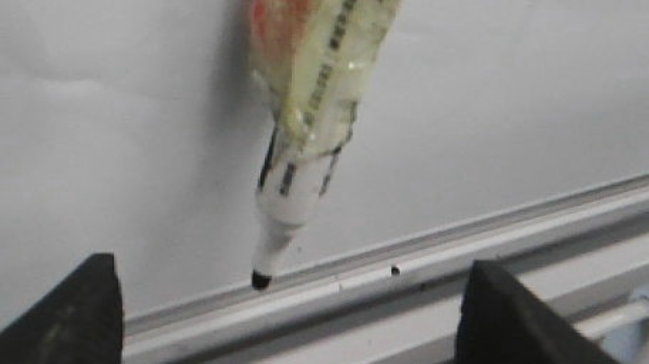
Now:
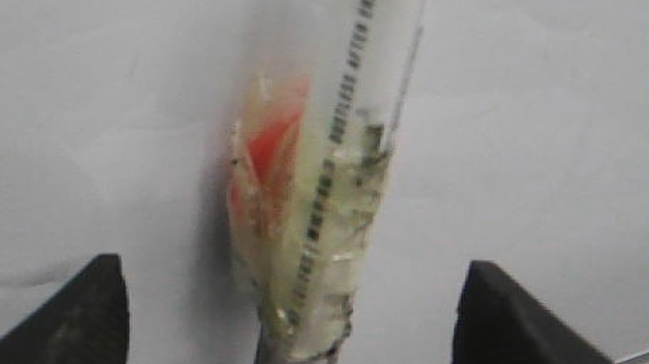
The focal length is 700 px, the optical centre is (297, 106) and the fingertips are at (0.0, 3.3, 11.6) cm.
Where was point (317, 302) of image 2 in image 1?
[331, 105]
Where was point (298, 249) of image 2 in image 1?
[318, 58]
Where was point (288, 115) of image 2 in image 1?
out of view
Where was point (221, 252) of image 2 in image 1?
[237, 66]
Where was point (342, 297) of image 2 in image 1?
[351, 103]
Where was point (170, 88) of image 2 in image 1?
out of view
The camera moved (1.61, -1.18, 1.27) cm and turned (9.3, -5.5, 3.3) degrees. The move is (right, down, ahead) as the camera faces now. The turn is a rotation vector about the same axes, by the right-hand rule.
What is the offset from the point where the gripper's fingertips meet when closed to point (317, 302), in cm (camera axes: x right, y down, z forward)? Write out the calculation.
Match in image 1: (331, 105)
Lens distortion: small
Corrected for the turn = (331, 105) rotated by (-9.3, 5.5, -3.3) degrees = (403, 216)
Disparity in x = 403 − 317 = 86 px
Pixels from centre = 403 − 297 = 106 px
Depth = (focal length × move right − pixels from centre × move ahead) / disparity = (700 × 1.61 − 106 × 1.27) / 86 = (1127 − 134.62) / 86 = 992.38 / 86 = 11.5 cm
Right of the camera = (x − centre x) × depth / focal length = (317 − 297) × 11.5 / 700 = 0.3 cm
Down from the camera = (y − centre y) × depth / focal length = (302 − 106) × 11.5 / 700 = 3.2 cm
From the fingertips = (right, down, depth) − fingertips = (0.3, 3.2, 11.5) − (0.0, 3.3, 11.6) = (0.3, -0.1, -0.1) cm
Between the fingers? yes
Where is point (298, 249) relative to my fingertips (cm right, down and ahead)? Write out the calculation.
Match in image 1: (318, 58)
Lens distortion: small
Corrected for the turn = (318, 58) rotated by (-9.3, 5.5, -3.3) degrees = (386, 169)
Disparity in x = 386 − 298 = 88 px
Pixels from centre = 386 − 297 = 89 px
Depth = (focal length × move right − pixels from centre × move ahead) / disparity = (700 × 1.61 − 89 × 1.27) / 88 = (1127 − 113.03) / 88 = 1013.97 / 88 = 11.5 cm
Right of the camera = (x − centre x) × depth / focal length = (298 − 297) × 11.5 / 700 = 0.0 cm
Down from the camera = (y − centre y) × depth / focal length = (249 − 106) × 11.5 / 700 = 2.3 cm
From the fingertips = (right, down, depth) − fingertips = (0.0, 2.3, 11.5) − (0.0, 3.3, 11.6) = (0.0, -1.0, -0.1) cm
Between the fingers? yes
